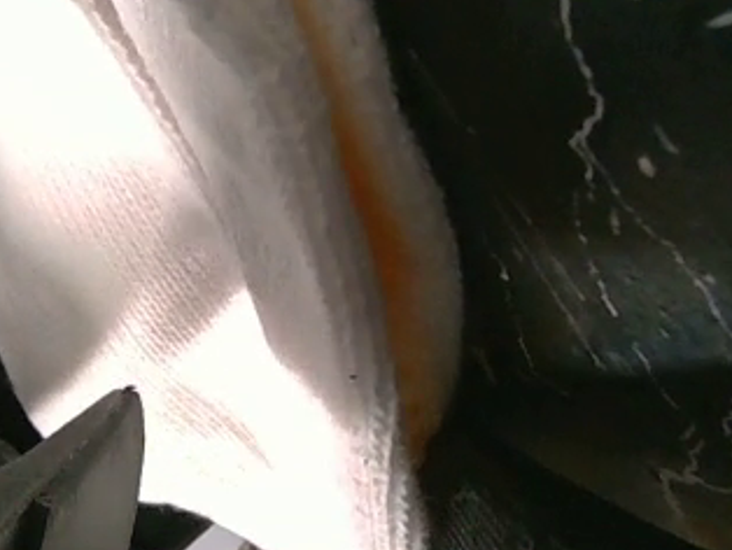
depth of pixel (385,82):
0.087 metres
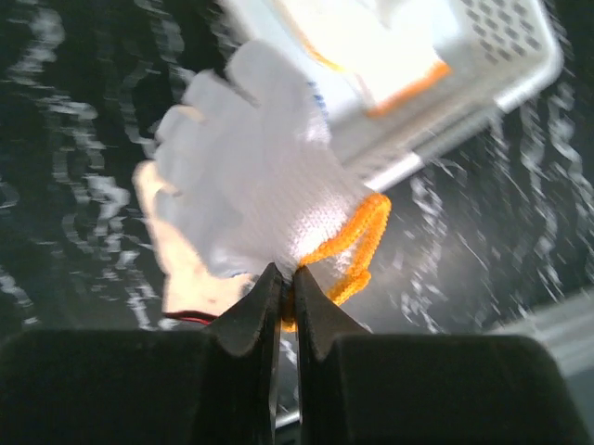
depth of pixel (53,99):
0.322 metres
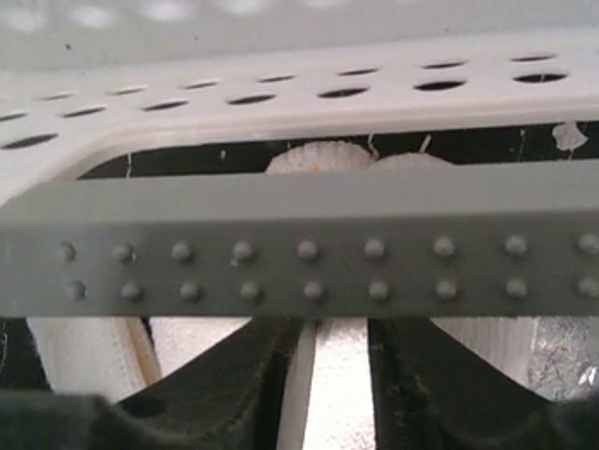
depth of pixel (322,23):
0.136 metres
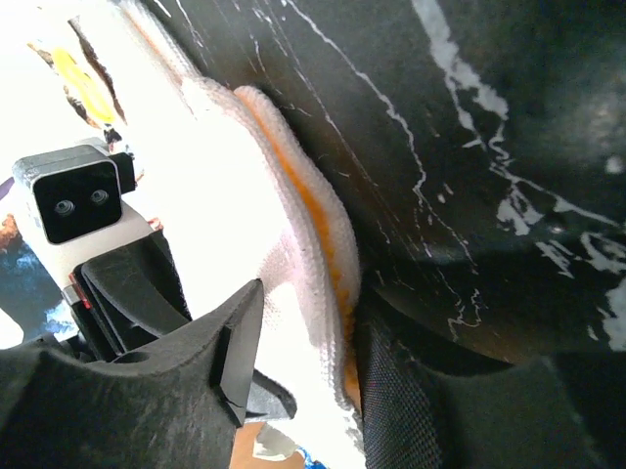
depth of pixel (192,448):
0.067 metres
